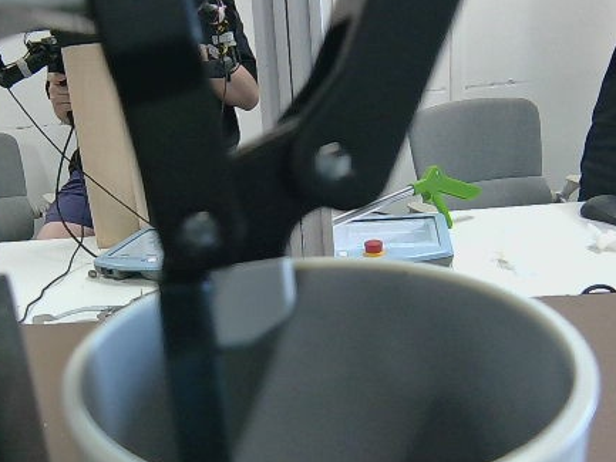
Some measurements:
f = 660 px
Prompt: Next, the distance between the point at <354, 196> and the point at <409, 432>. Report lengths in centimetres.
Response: About 7 cm.

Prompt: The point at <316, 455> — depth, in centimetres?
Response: About 16 cm.

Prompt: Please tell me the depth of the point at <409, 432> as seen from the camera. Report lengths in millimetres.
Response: About 155 mm.

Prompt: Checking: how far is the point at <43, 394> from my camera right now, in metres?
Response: About 0.56 m.

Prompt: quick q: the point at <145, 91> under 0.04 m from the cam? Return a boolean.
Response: False

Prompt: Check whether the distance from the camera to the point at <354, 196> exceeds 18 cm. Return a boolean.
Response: False

